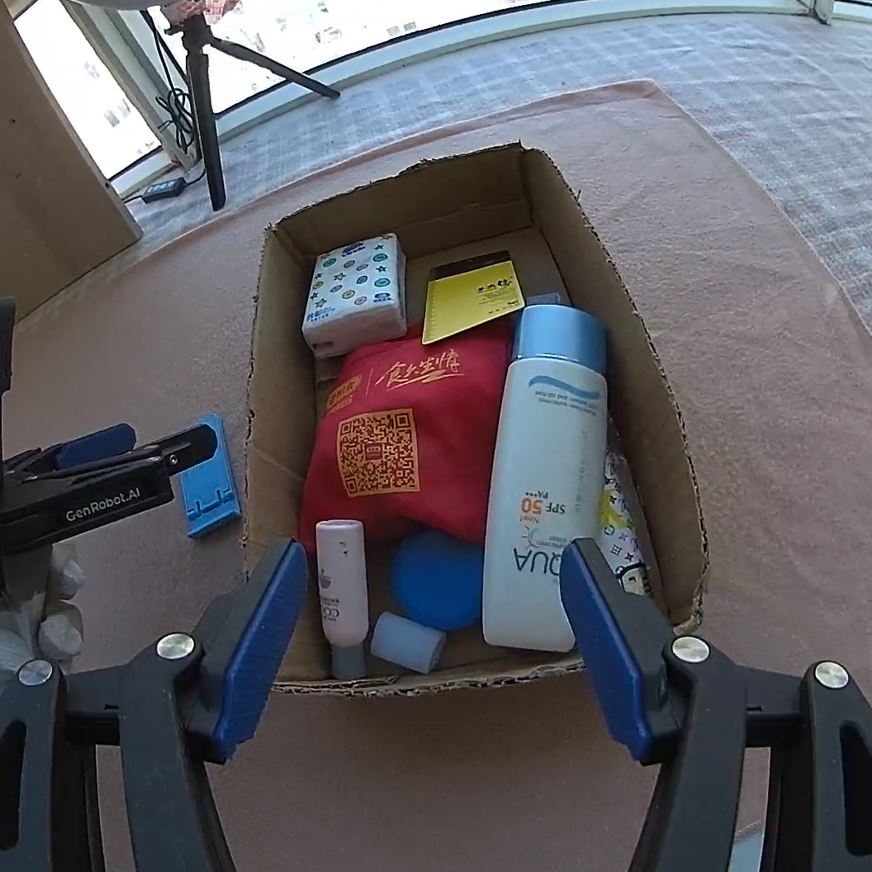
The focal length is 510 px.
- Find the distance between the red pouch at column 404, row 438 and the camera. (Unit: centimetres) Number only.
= 20.8
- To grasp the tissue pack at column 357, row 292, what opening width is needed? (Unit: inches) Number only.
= 2.2
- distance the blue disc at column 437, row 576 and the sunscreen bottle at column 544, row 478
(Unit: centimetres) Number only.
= 6.1
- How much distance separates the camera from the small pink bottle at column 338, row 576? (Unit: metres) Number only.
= 0.199
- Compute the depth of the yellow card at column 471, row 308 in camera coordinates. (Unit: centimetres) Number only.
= 24.1
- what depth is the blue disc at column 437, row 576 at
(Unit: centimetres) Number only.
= 20.4
